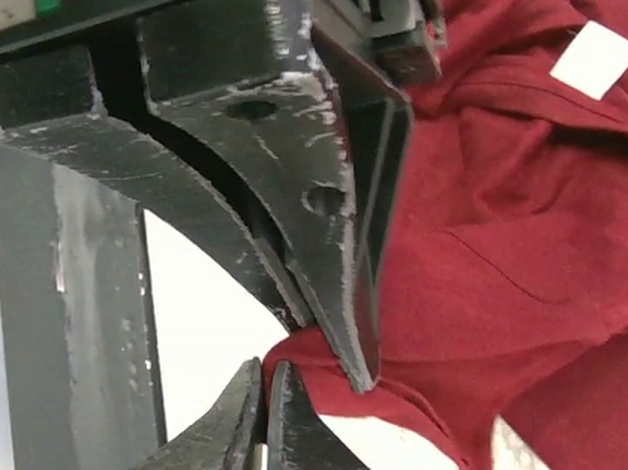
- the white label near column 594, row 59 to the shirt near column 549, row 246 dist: 4 in
